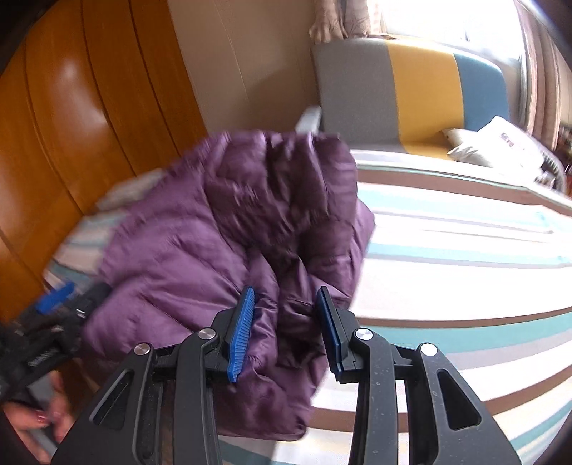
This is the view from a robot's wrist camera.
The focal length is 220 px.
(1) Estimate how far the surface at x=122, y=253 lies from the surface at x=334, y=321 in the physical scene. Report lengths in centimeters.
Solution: My estimate is 18.6 cm.
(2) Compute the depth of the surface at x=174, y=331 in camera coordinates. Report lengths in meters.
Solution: Close to 0.118 m.
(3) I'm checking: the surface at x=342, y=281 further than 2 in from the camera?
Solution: Yep
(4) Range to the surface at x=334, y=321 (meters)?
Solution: Somewhere near 0.086 m.
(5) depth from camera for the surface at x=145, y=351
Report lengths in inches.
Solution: 2.4 in or so.
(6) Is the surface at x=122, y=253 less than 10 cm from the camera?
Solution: Nope
